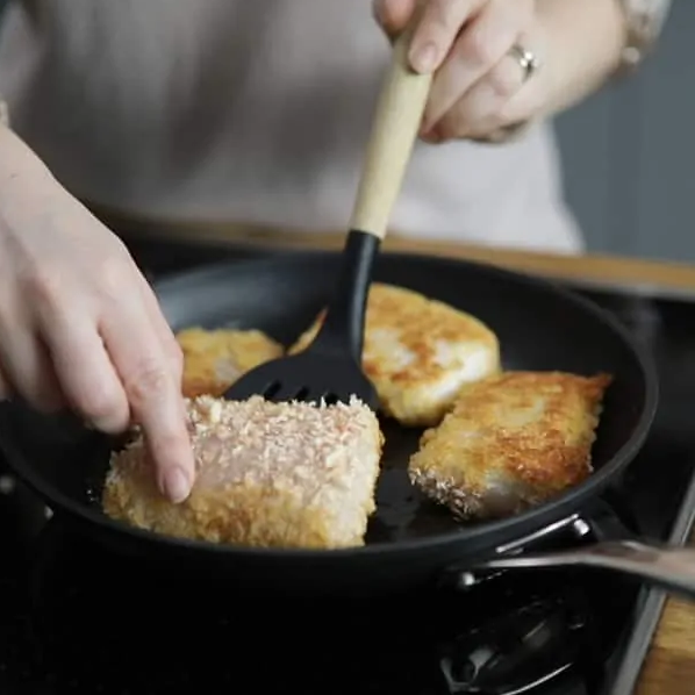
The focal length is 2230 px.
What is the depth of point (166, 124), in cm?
123.7
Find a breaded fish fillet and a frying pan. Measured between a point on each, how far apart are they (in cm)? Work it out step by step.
Breaded fish fillet: pixel (260, 475), depth ~ 86.3 cm
Frying pan: pixel (400, 508), depth ~ 91.6 cm
Gap in the image plane ~ 5.9 cm
Depth gap = 91.6 - 86.3 = 5.3 cm
Distance = sqrt(gap in the image plane**2 + depth gap**2) = sqrt(5.9**2 + 5.3**2) = 7.9 cm
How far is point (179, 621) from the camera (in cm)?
86.6
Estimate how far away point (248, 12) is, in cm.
120.2
